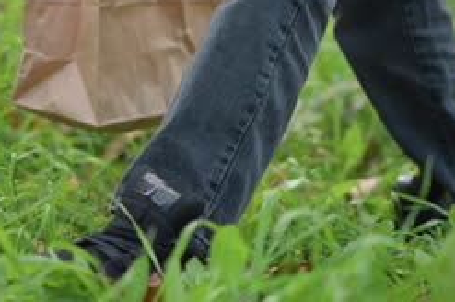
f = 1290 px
Q: Find the depth of the black sneaker at (148,216). In m, please. No need to be exact. Return JSON.
A: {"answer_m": 2.0}
Q: How far off is point (244,13) from whoever took this picture (m)? No need to be exact. Return JSON.
A: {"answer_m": 2.0}
Q: What is the depth value of point (115,52) (m)? No need to be exact. Return JSON.
A: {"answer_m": 2.2}
Q: Distance from camera to point (409,58): does it exceed 1.8 m? Return JSON.
A: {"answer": true}
Q: depth from camera for point (96,19)
In m, please. No need to be exact. Return JSON.
A: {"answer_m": 2.2}
Q: How far would I have to move to get from point (115,52) to the black sneaker at (148,216) in a straight line (m)? No need to be exact. Return JSON.
A: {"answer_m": 0.4}
